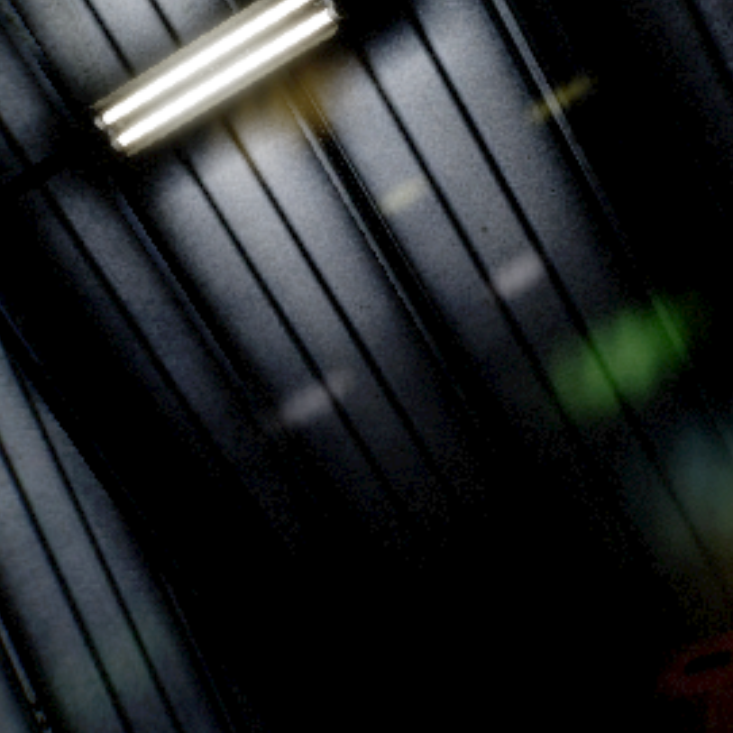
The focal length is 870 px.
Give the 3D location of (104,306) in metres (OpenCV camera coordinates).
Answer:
(-1.86, -0.49, 6.48)

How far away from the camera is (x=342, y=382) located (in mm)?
6226

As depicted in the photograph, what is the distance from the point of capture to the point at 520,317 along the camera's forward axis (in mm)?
5642

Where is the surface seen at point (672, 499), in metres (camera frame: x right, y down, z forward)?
(2.11, 0.86, 5.93)

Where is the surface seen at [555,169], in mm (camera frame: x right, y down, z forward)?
(1183, -1238, 5137)

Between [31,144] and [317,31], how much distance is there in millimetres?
2410

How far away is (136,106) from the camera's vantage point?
522 centimetres

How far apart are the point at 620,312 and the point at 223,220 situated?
272 centimetres

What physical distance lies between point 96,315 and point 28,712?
2.55 m

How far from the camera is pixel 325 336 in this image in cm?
610

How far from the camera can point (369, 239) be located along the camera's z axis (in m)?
5.57

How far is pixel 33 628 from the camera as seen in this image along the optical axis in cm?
560

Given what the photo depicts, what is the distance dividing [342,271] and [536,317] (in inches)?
52.7

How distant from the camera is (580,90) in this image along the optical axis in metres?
4.89

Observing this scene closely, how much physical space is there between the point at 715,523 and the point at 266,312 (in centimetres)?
340

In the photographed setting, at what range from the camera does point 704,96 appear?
4.70 metres

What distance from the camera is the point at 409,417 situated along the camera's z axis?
6.21m
